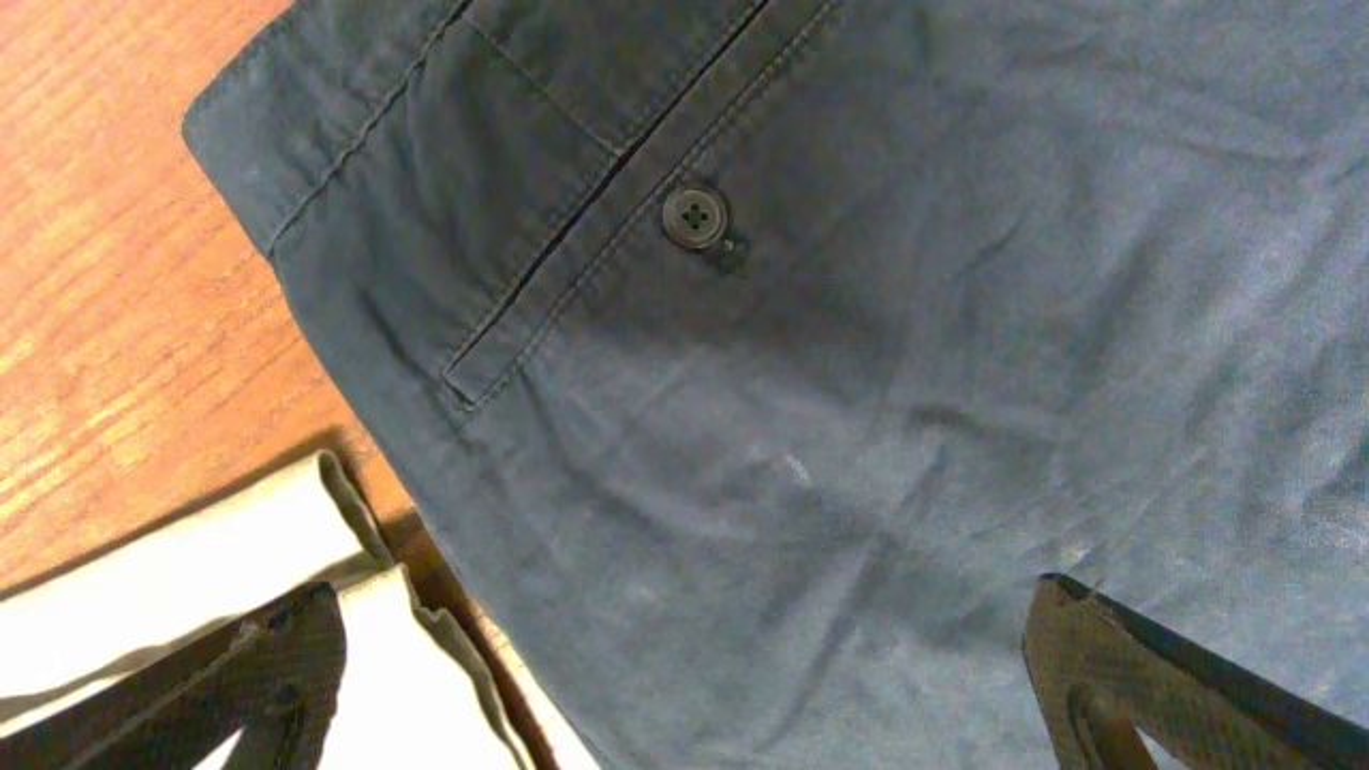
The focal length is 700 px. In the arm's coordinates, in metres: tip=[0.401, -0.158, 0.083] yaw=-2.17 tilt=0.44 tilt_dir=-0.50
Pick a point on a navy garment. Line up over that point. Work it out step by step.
Navy garment: at (758, 473)
Spot straight below the gripper: (693, 530)
Error right in the picture ~ 0.015 m
Error up in the picture ~ 0.014 m
Picture right, in the arm's axes = (cos(yaw), sin(yaw)) = (cos(-2.17), sin(-2.17)) = (-0.564, -0.826)
Picture up, in the arm's axes = (-sin(yaw), cos(yaw)) = (0.826, -0.564)
Move = error right * picture right + error up * picture up = 0.015 * (-0.564, -0.826) + 0.014 * (0.826, -0.564) = (0.003, -0.020) m
Target = tip + move = (0.401, -0.158) + (0.003, -0.020) = (0.404, -0.178) m
Length of the move = sqrt(0.003**2 + (-0.020)**2) = 0.02022 m
Already lined up (within 0.02 m)? 0.02022 >= 0.02, so no
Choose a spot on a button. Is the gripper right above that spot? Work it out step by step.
Button: at (696, 210)
Spot straight below the gripper: (693, 530)
Error right in the picture ~ 0.000 m
Error up in the picture ~ 0.076 m
Picture right, in the arm's axes = (cos(yaw), sin(yaw)) = (cos(-2.17), sin(-2.17)) = (-0.564, -0.826)
Picture up, in the arm's axes = (-sin(yaw), cos(yaw)) = (0.826, -0.564)
Move = error right * picture right + error up * picture up = 0.000 * (-0.564, -0.826) + 0.076 * (0.826, -0.564) = (0.063, -0.043) m
Target = tip + move = (0.401, -0.158) + (0.063, -0.043) = (0.464, -0.201) m
Length of the move = sqrt(0.063**2 + (-0.043)**2) = 0.076 m
Lined up (within 0.02 m)? 0.076 >= 0.02, so no
